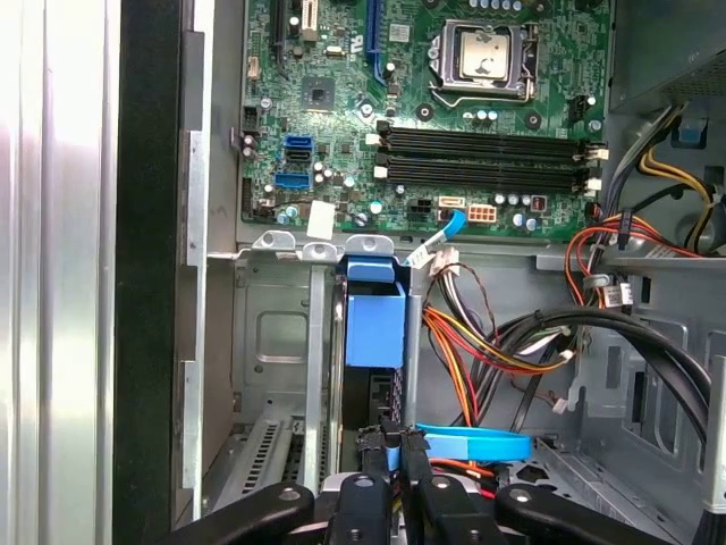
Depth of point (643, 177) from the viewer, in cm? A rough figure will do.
The camera is 32 centimetres from point (643, 177).
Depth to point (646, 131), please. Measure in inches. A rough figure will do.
Point (646, 131) sits about 13 inches away.
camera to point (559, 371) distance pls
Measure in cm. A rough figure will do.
Roughly 32 centimetres from the viewpoint.
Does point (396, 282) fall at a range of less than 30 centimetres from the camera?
Yes
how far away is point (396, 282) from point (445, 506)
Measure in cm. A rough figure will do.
That's roughly 9 centimetres.
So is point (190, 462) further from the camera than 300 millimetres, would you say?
No
